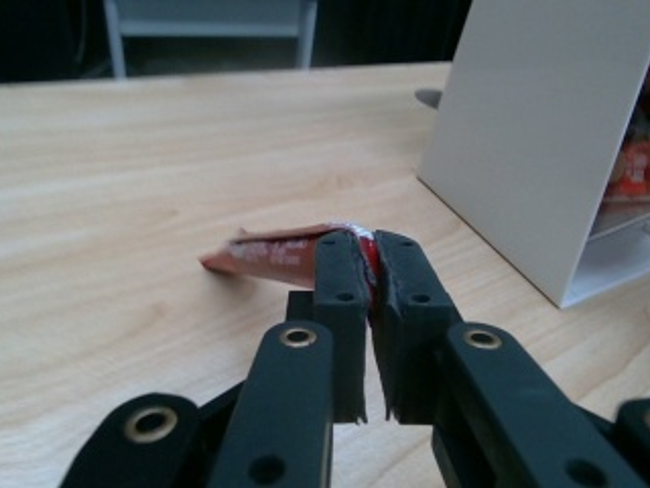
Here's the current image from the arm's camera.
what is distance of the spot at pixel (191, 299) to the camera
Use inches. Round it. Digits only.
8

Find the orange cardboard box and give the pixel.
Not in this picture

Point to a white box, then give the depth in inches.
(537, 123), 8 inches

Depth reading at the spot at pixel (242, 226), in inches? Round it. Digits only.
9

